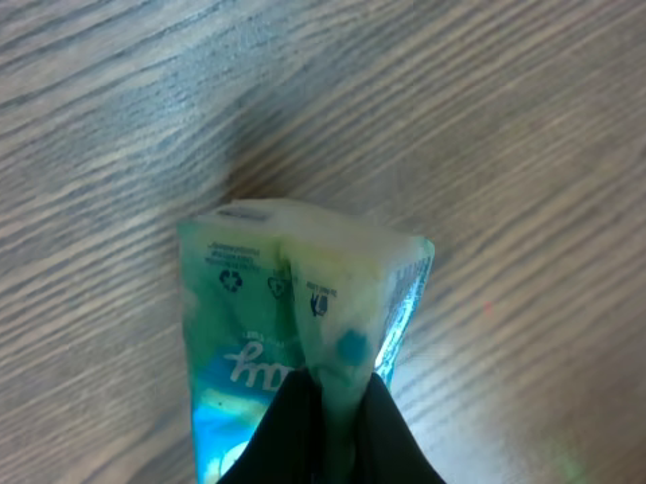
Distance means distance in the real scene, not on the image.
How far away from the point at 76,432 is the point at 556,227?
21.5 cm

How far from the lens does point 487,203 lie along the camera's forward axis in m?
0.175

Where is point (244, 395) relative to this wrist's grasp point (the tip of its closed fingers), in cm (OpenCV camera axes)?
(-1.8, 0.1, 0.5)

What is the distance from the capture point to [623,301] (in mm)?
200

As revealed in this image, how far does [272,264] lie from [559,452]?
211mm

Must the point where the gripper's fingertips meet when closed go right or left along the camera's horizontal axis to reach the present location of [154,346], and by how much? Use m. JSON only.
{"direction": "left", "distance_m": 0.066}

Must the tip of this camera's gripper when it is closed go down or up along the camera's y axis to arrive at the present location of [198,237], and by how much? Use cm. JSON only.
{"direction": "up", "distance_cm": 3.5}

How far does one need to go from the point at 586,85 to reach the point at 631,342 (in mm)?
126

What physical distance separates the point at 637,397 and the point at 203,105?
24.6 centimetres

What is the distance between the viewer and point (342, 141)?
0.160m

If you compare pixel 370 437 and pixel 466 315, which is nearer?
pixel 370 437

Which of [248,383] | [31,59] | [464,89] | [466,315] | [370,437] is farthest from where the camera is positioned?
[466,315]

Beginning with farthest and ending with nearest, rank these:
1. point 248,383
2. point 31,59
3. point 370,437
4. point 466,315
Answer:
point 466,315 > point 31,59 > point 248,383 > point 370,437

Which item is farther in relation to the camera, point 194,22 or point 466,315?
point 466,315

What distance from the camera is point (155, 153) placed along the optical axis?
0.495 feet

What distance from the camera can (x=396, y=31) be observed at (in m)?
0.152

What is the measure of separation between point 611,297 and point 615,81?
9.5cm

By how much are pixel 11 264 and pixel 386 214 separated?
136mm

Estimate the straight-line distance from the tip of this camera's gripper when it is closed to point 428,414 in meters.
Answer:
0.124

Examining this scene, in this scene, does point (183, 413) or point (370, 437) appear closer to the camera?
point (370, 437)

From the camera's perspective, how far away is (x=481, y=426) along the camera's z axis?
8.14 inches

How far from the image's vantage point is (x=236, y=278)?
0.094 metres

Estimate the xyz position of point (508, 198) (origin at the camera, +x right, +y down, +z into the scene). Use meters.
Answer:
(0.075, -0.018, 0.176)

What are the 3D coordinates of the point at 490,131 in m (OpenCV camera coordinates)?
(0.065, -0.043, 0.167)

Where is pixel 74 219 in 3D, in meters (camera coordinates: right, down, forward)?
(-0.086, -0.008, 0.153)

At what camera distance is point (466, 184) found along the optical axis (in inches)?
6.76

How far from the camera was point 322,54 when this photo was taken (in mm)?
150
